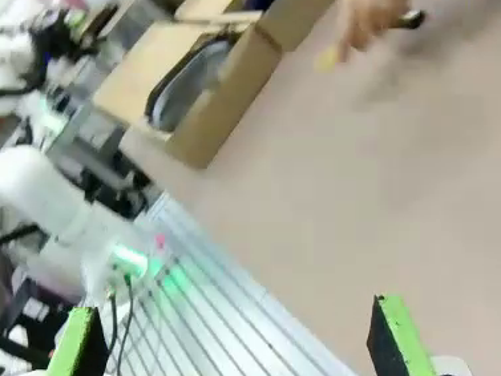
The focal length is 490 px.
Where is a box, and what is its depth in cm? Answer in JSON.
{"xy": [202, 132], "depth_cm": 79.0}
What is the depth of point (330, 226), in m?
0.536
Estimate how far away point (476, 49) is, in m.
0.497
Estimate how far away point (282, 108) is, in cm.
74.2
